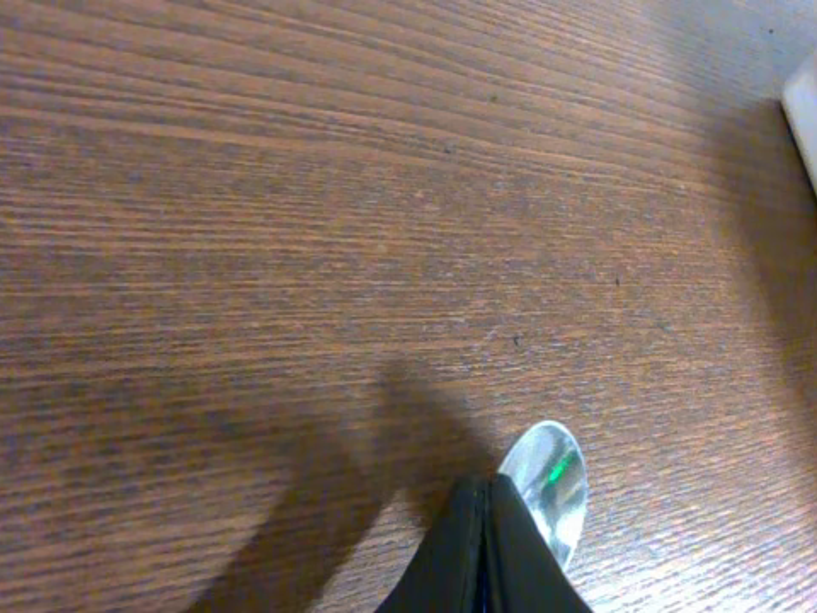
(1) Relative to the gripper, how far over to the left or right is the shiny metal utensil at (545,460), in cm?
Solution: That's 1.4 cm right.
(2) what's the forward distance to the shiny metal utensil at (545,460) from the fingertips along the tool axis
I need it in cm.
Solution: Looks like 2.5 cm.
